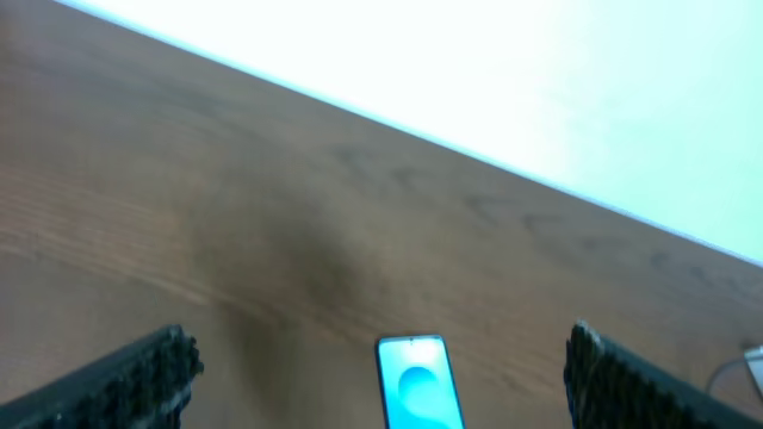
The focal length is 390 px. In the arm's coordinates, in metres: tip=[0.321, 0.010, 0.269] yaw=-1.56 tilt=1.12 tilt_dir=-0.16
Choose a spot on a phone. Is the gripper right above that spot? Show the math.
Phone: pixel (420, 397)
Spot straight below the gripper: below the picture
Offset right in the picture ≈ 0.132 m
Offset up in the picture ≈ 0.048 m
Picture right, in the arm's axes = (cos(yaw), sin(yaw)) = (cos(-1.56), sin(-1.56)) = (0.011, -1.000)
Picture up, in the arm's axes = (-sin(yaw), cos(yaw)) = (1.000, 0.011)
Move = offset right × picture right + offset up × picture up = 0.132 × (0.011, -1.000) + 0.048 × (1.000, 0.011) = (0.049, -0.131) m
Target = tip + move = (0.321, 0.010) + (0.049, -0.131) = (0.370, -0.121) m
Length of the move = √(0.049² + (-0.131)²) = 0.140 m
Lined up (within 0.02 m)? 0.140 ≥ 0.02, so no
